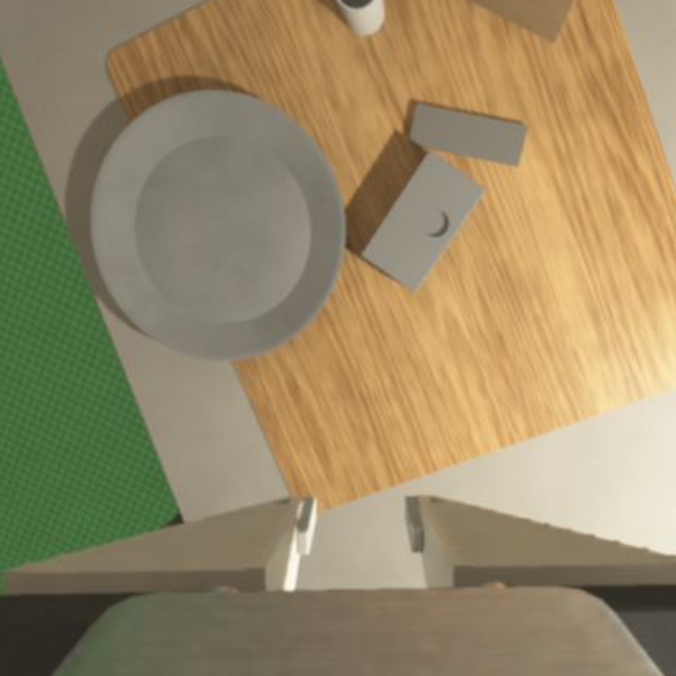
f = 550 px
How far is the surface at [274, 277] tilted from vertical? 90 degrees
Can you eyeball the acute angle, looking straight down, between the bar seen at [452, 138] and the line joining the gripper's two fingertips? 12 degrees
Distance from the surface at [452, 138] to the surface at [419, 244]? 9 cm
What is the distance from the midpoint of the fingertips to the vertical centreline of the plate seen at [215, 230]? 18 cm
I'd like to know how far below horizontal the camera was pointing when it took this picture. 78 degrees
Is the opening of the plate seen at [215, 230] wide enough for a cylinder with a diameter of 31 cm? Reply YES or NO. NO
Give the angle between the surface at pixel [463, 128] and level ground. 0 degrees
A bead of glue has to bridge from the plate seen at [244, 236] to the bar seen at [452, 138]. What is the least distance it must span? 6 cm
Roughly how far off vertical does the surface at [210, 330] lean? 67 degrees
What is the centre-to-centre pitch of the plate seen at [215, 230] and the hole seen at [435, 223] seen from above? 17 cm
